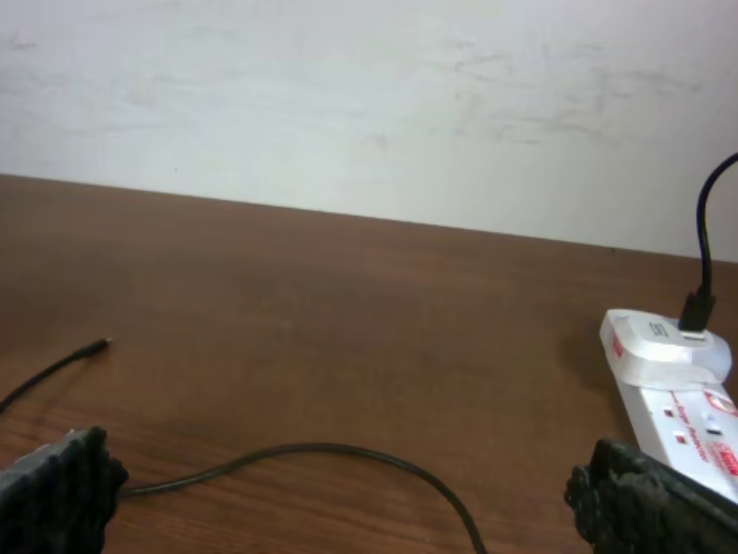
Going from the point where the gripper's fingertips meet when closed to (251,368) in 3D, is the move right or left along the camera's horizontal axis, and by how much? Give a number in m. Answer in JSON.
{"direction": "left", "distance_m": 0.084}

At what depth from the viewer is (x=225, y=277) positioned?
1.581ft

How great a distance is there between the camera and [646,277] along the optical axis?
53.9 cm

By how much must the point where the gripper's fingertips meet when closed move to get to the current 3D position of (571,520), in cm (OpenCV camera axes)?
(11.5, 10.0, 18.3)

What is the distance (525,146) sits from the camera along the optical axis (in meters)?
0.563

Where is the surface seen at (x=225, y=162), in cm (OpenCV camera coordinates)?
(-18.4, -14.6, 63.0)

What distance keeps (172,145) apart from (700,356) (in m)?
0.599

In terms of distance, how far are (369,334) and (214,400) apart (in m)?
0.137

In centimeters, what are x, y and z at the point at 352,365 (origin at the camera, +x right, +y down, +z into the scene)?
(-1.2, 6.7, 38.0)

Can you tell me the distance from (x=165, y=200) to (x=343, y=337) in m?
0.368

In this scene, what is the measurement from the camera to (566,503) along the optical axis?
0.940 ft

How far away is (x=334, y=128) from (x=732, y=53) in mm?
408

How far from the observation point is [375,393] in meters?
0.357

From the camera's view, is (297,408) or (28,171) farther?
(28,171)

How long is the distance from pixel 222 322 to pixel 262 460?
0.500ft

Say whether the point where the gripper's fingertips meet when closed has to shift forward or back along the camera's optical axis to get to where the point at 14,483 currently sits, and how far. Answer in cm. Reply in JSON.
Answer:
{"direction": "back", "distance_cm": 2.7}

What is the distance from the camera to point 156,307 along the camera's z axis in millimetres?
432

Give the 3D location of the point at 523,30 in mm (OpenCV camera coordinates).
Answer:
(157, -250, 508)

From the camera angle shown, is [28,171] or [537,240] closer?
[537,240]

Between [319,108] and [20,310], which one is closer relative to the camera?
[20,310]

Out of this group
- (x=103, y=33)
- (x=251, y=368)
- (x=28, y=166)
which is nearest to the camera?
(x=251, y=368)

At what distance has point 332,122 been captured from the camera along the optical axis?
1.916ft

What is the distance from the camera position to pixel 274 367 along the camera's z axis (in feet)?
1.222

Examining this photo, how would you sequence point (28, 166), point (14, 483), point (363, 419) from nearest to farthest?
1. point (14, 483)
2. point (363, 419)
3. point (28, 166)

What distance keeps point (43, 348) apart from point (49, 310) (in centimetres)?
5.7

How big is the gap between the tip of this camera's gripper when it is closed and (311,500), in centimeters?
20.5

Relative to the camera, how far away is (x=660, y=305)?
0.489m
